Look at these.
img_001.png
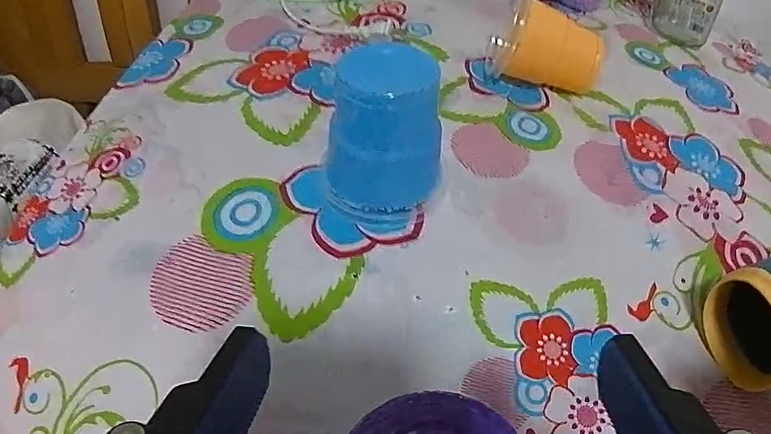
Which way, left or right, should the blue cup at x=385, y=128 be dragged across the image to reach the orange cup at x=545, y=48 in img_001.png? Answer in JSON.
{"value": "right"}
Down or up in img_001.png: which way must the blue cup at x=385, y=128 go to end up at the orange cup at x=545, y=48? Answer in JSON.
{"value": "up"}
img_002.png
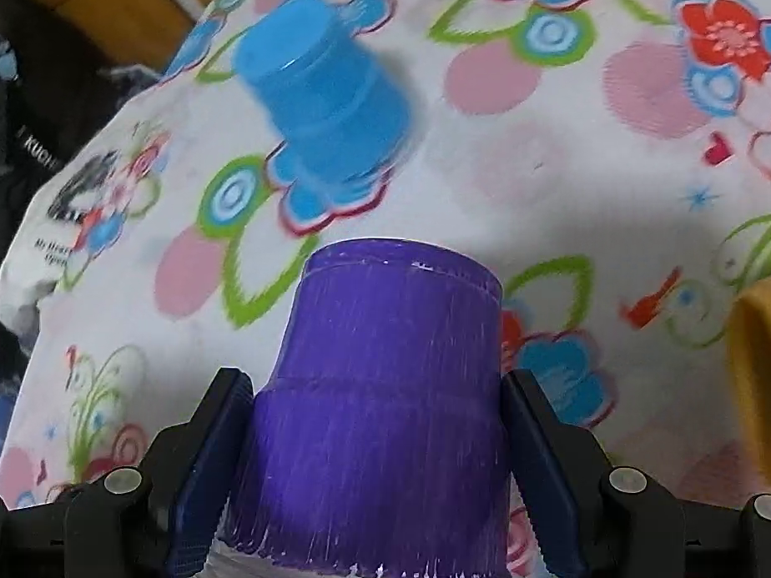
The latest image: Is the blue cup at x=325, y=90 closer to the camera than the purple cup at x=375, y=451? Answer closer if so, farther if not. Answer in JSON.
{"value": "farther"}
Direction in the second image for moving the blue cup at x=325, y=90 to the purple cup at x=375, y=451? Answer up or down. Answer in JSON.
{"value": "down"}
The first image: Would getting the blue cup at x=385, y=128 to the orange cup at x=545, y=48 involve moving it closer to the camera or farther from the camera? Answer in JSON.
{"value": "farther"}
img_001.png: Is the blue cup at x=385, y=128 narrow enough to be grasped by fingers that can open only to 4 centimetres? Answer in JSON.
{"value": false}
